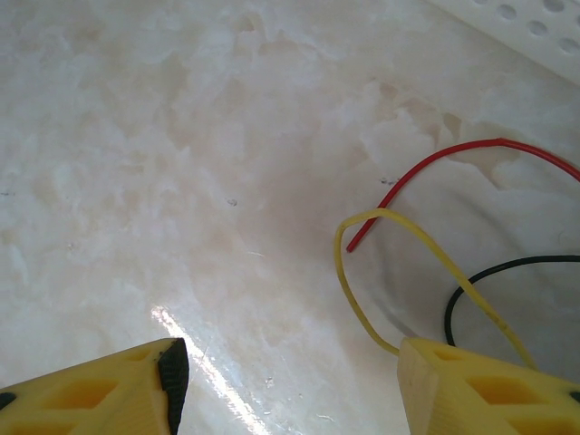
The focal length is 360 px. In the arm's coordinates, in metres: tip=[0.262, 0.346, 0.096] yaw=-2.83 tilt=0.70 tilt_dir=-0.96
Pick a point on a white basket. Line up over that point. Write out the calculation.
White basket: at (540, 29)
Going straight down, the gripper lands at: (333, 328)
Gap right in the image ~ 0.096 m
Gap up in the image ~ 0.127 m
Image right, in the arm's axes = (cos(yaw), sin(yaw)) = (cos(-2.83), sin(-2.83)) = (-0.952, -0.307)
Image up, in the arm's axes = (-sin(yaw), cos(yaw)) = (0.307, -0.952)
Move = gap right * image right + gap up * image up = 0.096 * (-0.952, -0.307) + 0.127 * (0.307, -0.952) = (-0.052, -0.150) m
Target = tip + move = (0.262, 0.346) + (-0.052, -0.150) = (0.210, 0.196) m
Distance to move = sqrt((-0.052)**2 + (-0.150)**2) = 0.159 m
Lined up already (within 0.02 m)? 0.159 >= 0.02, so no
